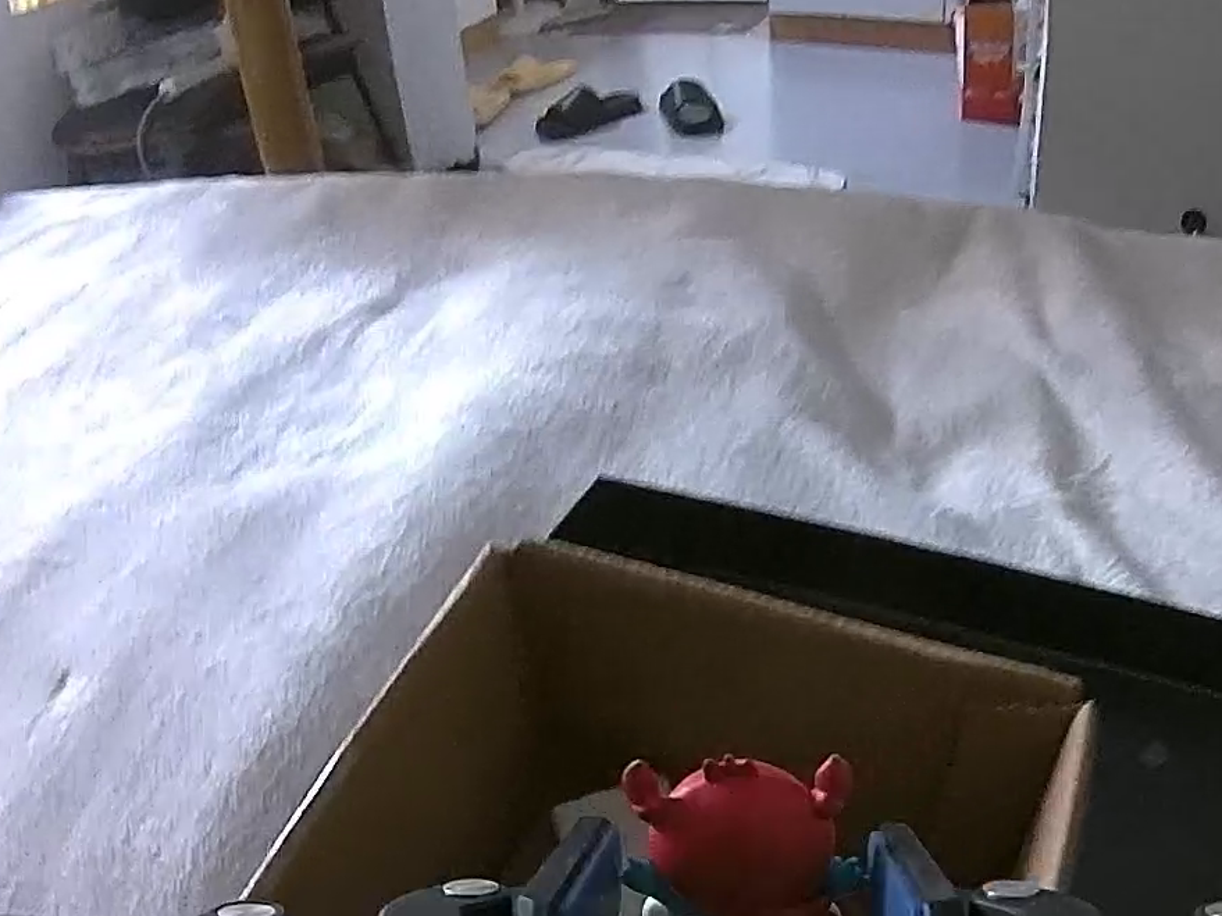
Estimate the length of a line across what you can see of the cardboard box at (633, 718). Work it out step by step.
Actual span: about 16.3 cm
Opposite edges: (343, 745), (1072, 678)
Span in pixels = sqrt((1072 - 343)^2 + (745 - 678)^2) = 732 px
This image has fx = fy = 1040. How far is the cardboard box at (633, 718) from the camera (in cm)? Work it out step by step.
Distance = focal length * actual span / span in pixels = 1040 * 16.3 / 732 = 23.2 cm
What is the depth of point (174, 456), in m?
0.491
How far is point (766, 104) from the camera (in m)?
2.172
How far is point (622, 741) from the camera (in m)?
0.295
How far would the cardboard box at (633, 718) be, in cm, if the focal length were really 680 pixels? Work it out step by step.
Distance = focal length * actual span / span in pixels = 680 * 16.3 / 732 = 15.1 cm
